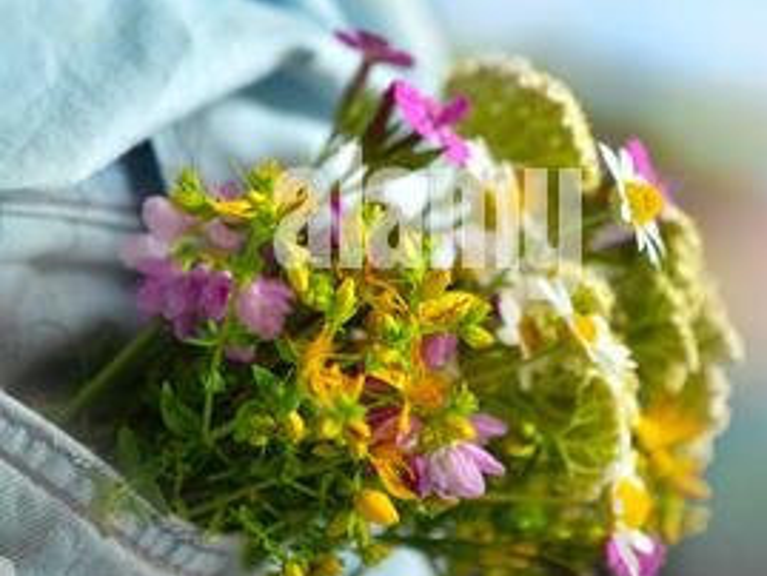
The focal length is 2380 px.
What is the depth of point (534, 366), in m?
0.564
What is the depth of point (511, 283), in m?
0.558
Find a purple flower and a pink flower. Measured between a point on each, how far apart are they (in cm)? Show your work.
Purple flower: at (457, 471), depth ≈ 51.3 cm
Pink flower: at (183, 295), depth ≈ 53.4 cm
Difference in the image plane ≈ 7.2 cm
Depth difference = 53.4 - 51.3 = 2.1 cm
Total distance = √(difference in the image plane² + depth difference²) = √(7.2² + 2.1²) = 7.5 cm
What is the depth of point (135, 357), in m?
0.549
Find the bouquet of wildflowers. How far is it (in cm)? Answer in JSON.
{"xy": [429, 363], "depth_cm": 52.9}
